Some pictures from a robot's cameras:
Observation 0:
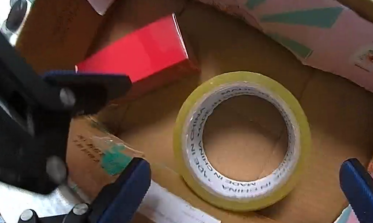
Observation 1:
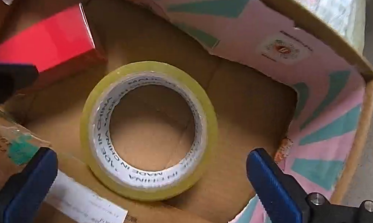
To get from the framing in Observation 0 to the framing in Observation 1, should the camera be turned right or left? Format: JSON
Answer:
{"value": "right"}
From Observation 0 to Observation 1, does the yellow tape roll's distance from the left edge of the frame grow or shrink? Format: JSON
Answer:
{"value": "shrink"}
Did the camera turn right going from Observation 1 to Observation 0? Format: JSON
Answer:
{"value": "no"}
